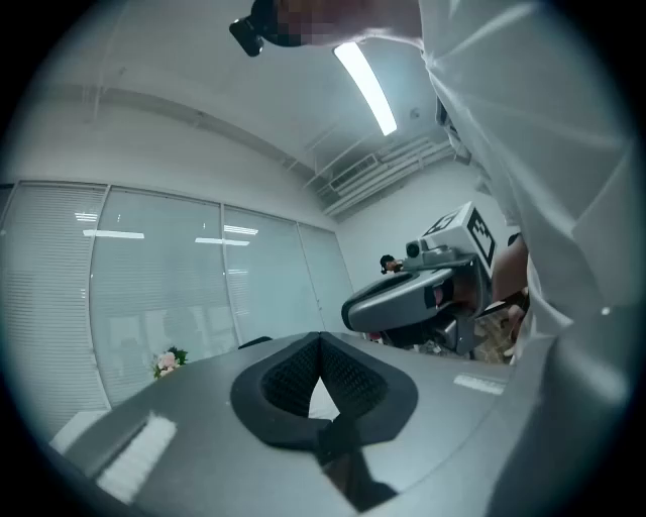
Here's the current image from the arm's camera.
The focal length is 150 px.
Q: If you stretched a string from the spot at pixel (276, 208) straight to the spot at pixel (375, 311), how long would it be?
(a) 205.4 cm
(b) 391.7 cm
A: a
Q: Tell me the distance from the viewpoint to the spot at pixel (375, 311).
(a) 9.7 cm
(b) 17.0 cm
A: a
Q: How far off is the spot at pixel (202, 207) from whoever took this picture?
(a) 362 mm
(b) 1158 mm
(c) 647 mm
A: b
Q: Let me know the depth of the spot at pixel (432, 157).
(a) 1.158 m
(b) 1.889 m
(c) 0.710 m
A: b
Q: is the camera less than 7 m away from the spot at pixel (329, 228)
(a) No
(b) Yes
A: b
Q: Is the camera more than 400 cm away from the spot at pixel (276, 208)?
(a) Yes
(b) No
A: b
